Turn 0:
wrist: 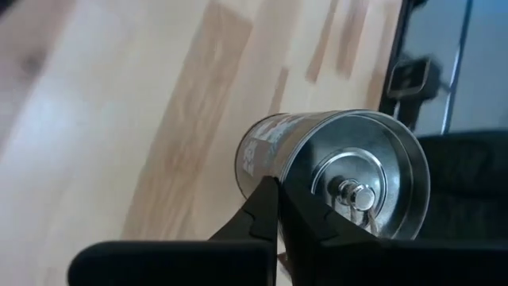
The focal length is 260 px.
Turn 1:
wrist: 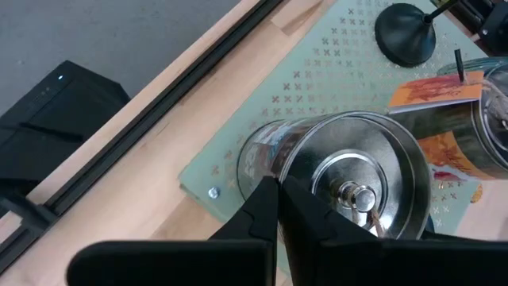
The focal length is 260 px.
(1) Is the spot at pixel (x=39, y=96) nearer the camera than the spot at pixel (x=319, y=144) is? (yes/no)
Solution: no
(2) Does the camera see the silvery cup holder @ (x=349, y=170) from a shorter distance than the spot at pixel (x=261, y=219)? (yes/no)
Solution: no
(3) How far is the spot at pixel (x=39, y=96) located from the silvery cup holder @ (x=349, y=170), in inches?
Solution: 30.5 inches
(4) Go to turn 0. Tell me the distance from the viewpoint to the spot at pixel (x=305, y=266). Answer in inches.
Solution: 2.7 inches
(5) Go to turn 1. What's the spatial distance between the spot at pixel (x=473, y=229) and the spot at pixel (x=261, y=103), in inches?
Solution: 18.0 inches
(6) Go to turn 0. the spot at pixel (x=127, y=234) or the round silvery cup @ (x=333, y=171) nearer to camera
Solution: the round silvery cup @ (x=333, y=171)
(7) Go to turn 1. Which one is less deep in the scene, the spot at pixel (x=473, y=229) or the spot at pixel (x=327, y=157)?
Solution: the spot at pixel (x=327, y=157)
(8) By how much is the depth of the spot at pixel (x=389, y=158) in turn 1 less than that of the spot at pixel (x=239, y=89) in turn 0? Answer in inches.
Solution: 4.5 inches
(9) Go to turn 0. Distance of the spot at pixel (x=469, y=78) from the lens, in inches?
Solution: 73.3 inches
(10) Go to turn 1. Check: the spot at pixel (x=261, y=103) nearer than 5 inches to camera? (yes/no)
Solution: no
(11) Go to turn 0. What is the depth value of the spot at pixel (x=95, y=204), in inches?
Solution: 7.7 inches
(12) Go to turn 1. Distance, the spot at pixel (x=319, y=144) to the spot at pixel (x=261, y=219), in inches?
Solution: 2.5 inches
